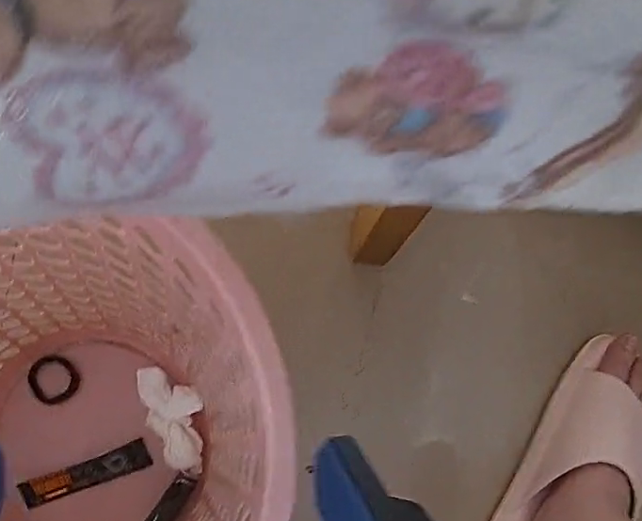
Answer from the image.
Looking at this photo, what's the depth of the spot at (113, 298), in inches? About 12.7 inches.
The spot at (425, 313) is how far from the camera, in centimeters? Close to 43.5 centimeters.
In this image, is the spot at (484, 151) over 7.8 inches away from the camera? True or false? False.
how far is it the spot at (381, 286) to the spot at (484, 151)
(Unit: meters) About 0.358 meters apart.
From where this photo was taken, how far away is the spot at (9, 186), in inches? Looks like 2.8 inches.
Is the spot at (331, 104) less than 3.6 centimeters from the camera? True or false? False.
